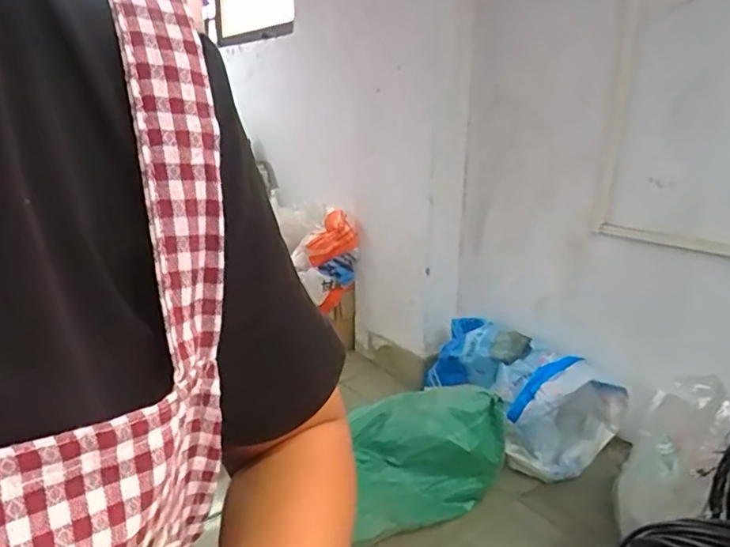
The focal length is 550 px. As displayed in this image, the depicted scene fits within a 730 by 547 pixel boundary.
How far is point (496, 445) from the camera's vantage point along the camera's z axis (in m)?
1.355

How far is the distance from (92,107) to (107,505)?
131 mm

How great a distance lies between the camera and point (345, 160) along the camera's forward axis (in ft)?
6.807

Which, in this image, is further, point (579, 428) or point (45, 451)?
point (579, 428)

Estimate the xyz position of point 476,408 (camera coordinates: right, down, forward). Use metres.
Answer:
(0.272, 0.329, 1.351)

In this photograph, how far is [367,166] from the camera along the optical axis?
2011 millimetres

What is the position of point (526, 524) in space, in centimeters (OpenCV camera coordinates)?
(39.8, 61.9, 136.7)

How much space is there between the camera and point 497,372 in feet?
5.328

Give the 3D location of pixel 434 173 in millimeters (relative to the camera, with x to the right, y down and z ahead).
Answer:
(236, -339, 1878)

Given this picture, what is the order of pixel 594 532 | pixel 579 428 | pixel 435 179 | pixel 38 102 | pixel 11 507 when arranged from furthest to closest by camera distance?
pixel 435 179 → pixel 579 428 → pixel 594 532 → pixel 38 102 → pixel 11 507

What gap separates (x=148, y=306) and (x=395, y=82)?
1.856 m

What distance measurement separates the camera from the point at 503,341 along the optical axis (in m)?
1.670

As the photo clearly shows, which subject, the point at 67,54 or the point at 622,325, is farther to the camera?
the point at 622,325

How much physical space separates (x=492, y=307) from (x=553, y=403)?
676mm

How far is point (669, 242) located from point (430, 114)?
874 mm

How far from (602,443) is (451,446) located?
1.543ft

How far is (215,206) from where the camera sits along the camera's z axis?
209 millimetres

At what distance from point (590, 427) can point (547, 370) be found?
0.209m

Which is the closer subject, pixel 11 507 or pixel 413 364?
pixel 11 507

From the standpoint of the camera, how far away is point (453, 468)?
133.9cm

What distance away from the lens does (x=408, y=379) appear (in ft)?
6.486

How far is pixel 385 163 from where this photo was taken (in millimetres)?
1972

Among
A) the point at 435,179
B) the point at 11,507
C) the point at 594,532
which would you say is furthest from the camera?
the point at 435,179
